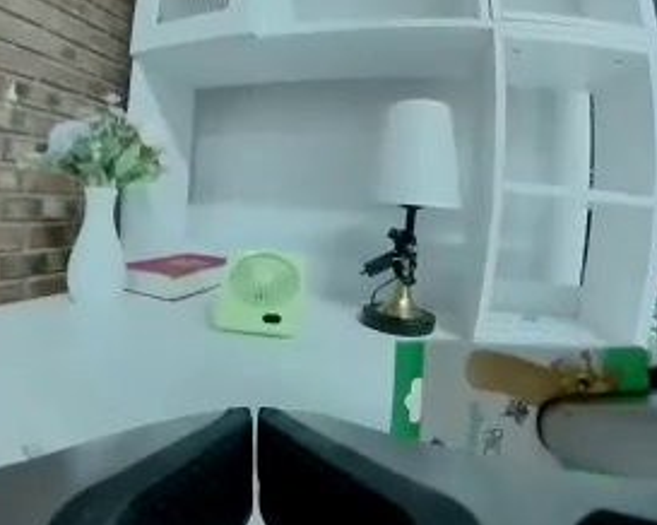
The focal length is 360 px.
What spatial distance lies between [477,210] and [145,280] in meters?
0.624

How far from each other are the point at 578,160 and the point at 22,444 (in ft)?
3.858

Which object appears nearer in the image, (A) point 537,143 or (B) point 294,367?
(B) point 294,367

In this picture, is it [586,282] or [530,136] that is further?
[530,136]

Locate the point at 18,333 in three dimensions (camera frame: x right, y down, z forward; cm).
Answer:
(-41.1, 10.9, 38.0)

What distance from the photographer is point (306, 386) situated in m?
0.399

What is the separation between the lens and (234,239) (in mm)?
973

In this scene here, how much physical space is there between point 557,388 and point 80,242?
24.80 inches

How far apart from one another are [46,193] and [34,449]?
1.710ft

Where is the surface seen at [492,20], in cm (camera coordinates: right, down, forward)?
(27.9, -37.5, 50.6)

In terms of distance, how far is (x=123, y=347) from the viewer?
413mm

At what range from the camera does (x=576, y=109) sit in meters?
0.763

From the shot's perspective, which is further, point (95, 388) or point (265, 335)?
point (265, 335)

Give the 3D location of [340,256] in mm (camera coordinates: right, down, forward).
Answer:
(31, -15, 924)

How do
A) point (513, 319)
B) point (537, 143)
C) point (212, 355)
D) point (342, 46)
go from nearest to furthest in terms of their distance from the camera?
point (212, 355)
point (342, 46)
point (513, 319)
point (537, 143)

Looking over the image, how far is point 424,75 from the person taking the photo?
0.745 metres

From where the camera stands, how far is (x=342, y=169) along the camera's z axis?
35.14 inches

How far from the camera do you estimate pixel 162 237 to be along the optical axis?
2.709 feet

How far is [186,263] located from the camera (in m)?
0.762

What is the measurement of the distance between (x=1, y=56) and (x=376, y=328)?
2.775 ft

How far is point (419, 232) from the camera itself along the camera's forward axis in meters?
0.894

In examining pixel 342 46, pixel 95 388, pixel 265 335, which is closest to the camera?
pixel 95 388

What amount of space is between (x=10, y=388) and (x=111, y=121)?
440 mm
